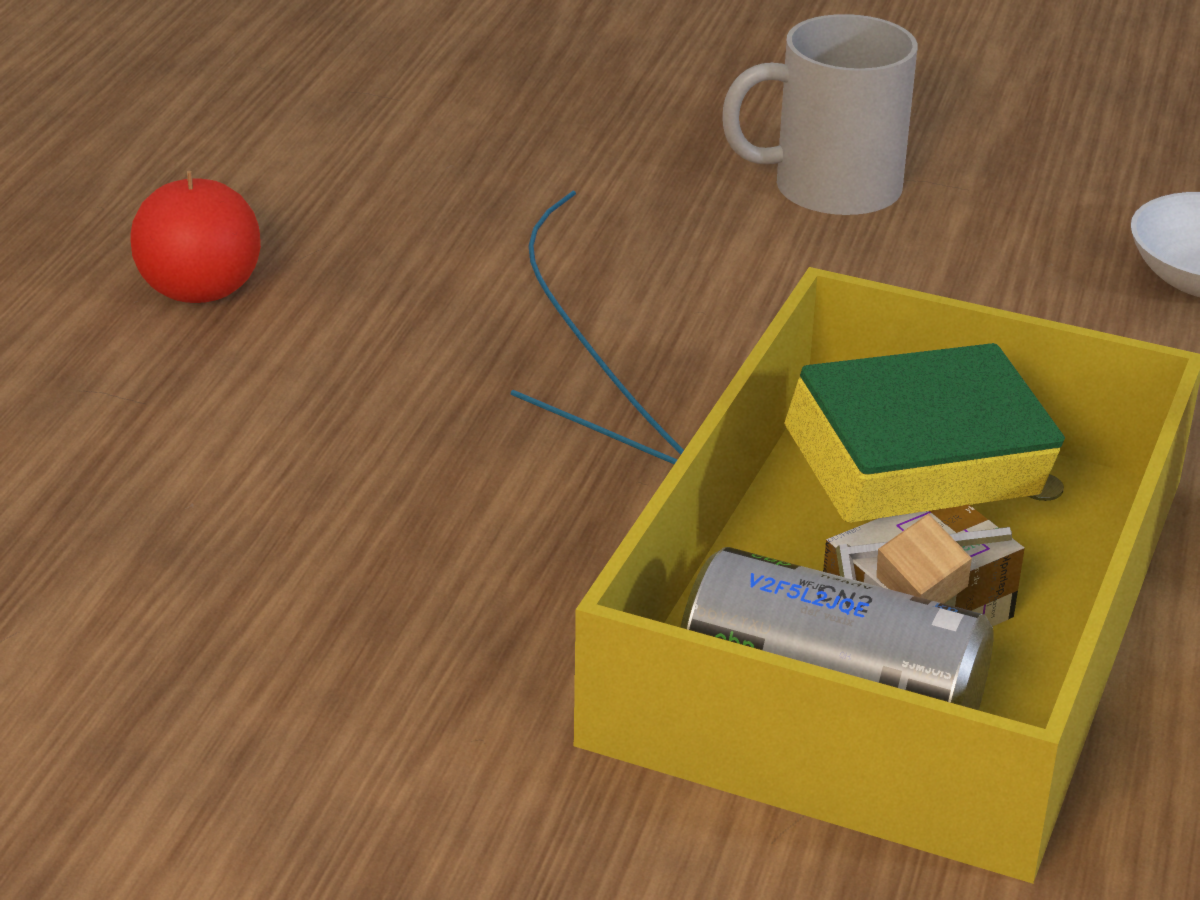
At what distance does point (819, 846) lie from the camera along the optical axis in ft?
3.074

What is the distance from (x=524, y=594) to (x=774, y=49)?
1.989 ft

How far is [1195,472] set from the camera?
115.6 centimetres

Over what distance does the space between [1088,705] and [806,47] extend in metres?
0.541

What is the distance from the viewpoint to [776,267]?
1.313m

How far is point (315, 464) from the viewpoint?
1.148 m

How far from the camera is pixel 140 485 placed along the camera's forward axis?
1131 mm

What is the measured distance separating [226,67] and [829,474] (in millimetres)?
642

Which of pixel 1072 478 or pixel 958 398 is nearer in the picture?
pixel 958 398

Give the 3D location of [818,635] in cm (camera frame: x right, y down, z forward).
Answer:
(9.0, 7.6, 95.0)

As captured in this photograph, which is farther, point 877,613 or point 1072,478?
point 1072,478

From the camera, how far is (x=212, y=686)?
1.010m

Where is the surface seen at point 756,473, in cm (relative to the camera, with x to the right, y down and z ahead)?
(7.7, 1.2, 114.1)

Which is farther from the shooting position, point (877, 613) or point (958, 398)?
point (958, 398)

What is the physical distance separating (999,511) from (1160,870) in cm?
23.9

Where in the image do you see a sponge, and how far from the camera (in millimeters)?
(922, 431), 1033 millimeters

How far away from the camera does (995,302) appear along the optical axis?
1286 millimetres

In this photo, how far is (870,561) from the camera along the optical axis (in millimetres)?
1019
